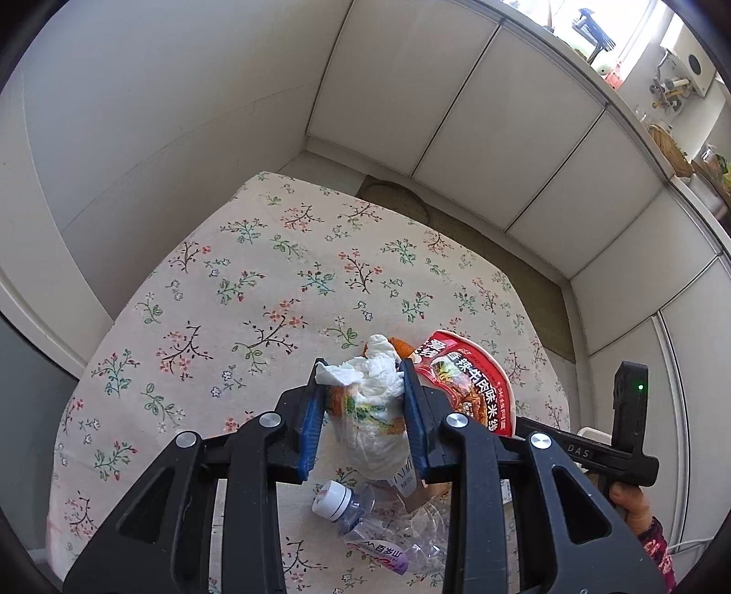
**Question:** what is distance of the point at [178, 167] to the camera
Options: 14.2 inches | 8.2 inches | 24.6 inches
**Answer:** 14.2 inches

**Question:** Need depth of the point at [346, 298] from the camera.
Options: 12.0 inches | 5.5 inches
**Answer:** 12.0 inches

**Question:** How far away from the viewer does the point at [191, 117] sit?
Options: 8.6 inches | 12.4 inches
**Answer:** 12.4 inches

